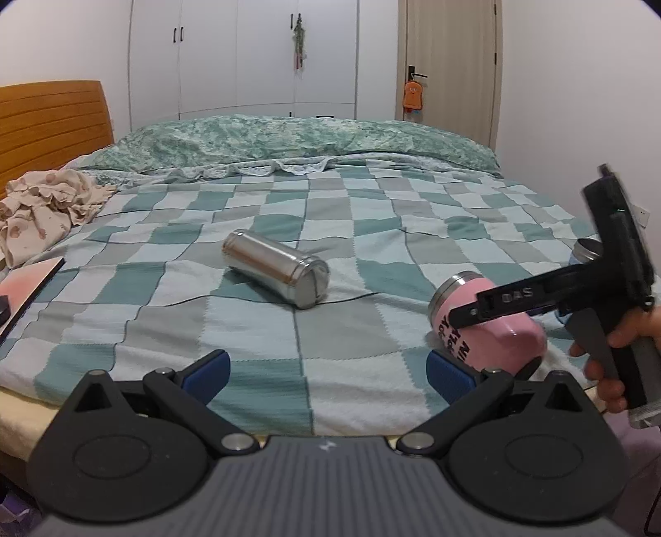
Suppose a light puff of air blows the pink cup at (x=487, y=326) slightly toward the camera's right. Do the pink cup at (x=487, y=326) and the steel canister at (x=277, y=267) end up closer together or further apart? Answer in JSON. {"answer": "further apart"}
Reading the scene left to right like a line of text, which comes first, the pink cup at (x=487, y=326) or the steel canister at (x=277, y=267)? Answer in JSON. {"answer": "the steel canister"}
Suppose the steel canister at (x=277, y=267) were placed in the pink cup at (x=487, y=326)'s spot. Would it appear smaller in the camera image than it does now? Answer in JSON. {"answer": "no"}
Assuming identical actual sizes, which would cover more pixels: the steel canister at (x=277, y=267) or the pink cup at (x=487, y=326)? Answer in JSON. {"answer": "the pink cup"}
